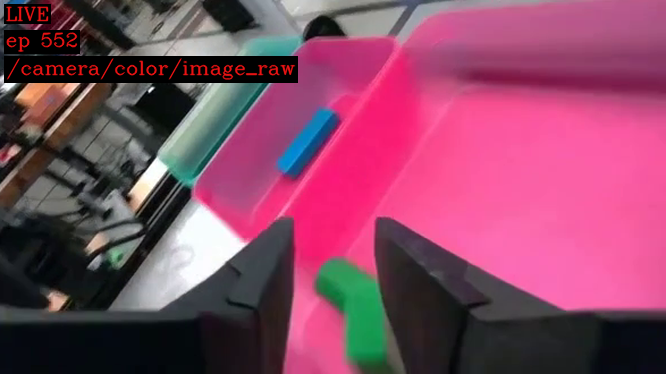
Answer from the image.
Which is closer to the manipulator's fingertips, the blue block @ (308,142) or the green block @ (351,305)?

Closest is the green block.

